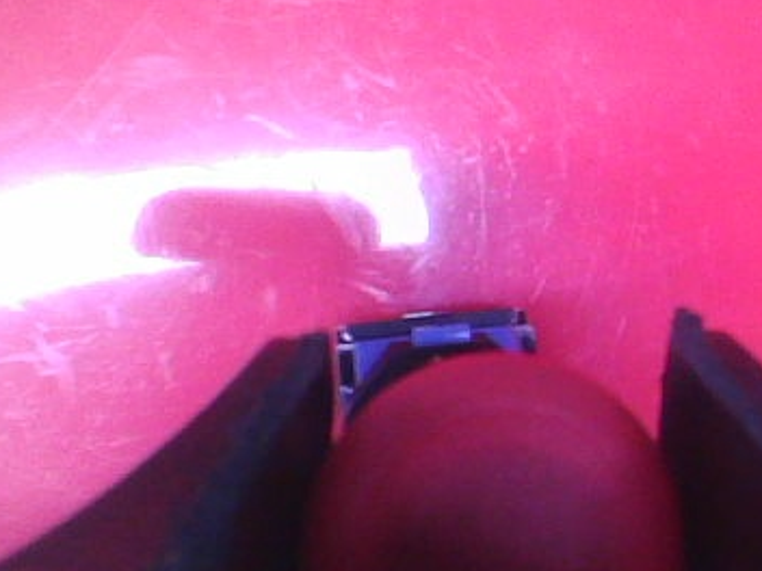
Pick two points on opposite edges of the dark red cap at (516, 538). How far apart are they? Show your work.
True size: about 3.5 cm
Endpoints: (306, 538), (678, 538)
Apparent size = 678 - 306 = 372 px
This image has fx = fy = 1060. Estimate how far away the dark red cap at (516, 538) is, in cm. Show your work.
Distance = focal length * true size / apparent size = 1060 * 3.5 / 372 = 10.0 cm
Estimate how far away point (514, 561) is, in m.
0.095
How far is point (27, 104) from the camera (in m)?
0.168
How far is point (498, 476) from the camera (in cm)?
9.6
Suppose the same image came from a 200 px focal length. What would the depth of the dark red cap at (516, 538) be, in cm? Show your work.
Distance = focal length * true size / apparent size = 200 * 3.5 / 372 = 1.9 cm
